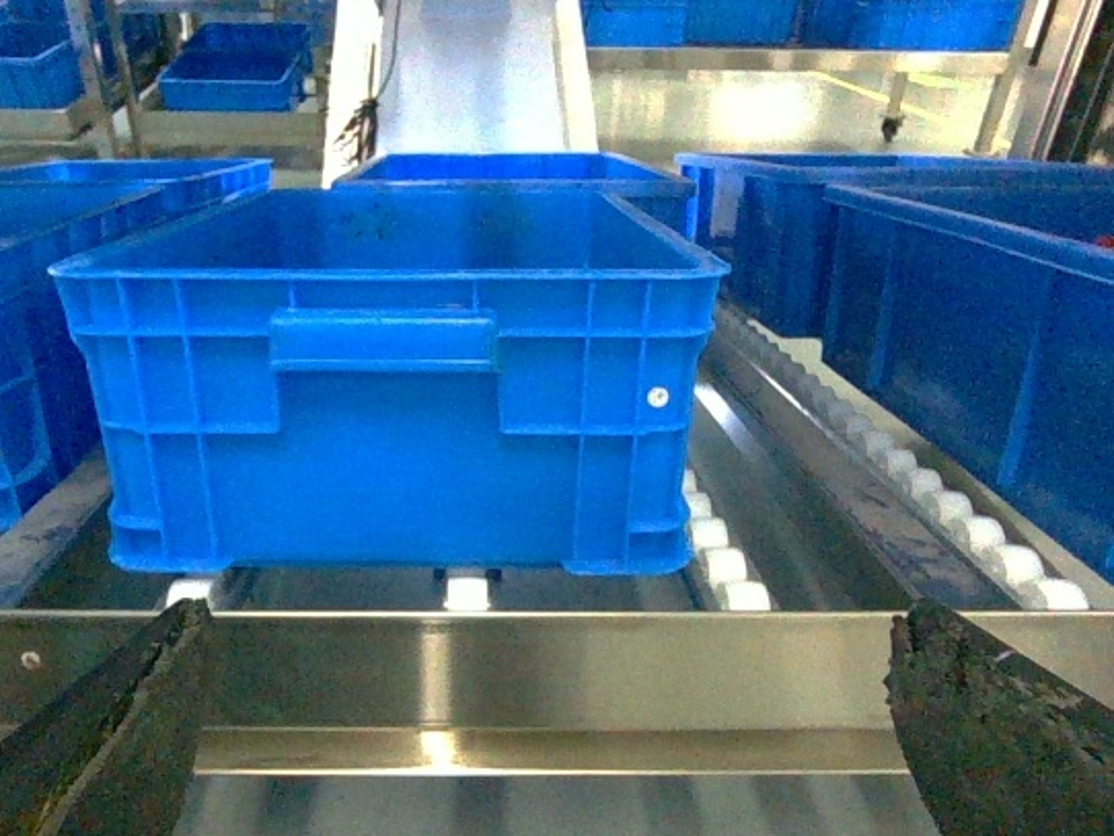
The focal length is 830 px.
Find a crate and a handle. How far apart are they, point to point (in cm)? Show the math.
Crate: at (348, 374), depth ~ 39.4 cm
Handle: at (317, 339), depth ~ 37.4 cm
Difference across the image ~ 1.8 cm
Depth difference = 39.4 - 37.4 = 2.0 cm
Straight-line distance = sqrt(difference across the image**2 + depth difference**2) = sqrt(1.8**2 + 2.0**2) = 2.7 cm
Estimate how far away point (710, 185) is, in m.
1.057
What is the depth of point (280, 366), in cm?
37.6
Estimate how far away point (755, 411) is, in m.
0.691
